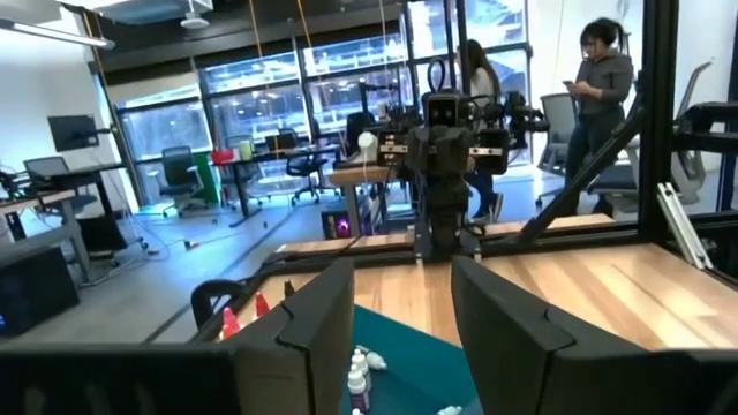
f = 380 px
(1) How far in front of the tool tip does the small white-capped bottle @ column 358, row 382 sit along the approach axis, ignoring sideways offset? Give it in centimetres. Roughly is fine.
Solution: around 20 centimetres
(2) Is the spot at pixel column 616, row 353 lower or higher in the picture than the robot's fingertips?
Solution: lower
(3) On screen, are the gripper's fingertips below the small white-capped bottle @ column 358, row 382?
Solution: no
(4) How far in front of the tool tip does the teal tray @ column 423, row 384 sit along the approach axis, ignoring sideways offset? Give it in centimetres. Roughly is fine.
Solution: around 21 centimetres
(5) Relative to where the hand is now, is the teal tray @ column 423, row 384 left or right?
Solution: right
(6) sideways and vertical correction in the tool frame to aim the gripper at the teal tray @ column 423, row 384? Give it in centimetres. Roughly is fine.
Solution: right by 4 centimetres; down by 25 centimetres
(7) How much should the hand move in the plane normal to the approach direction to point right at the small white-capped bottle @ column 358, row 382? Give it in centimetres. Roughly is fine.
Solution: left by 2 centimetres; down by 23 centimetres
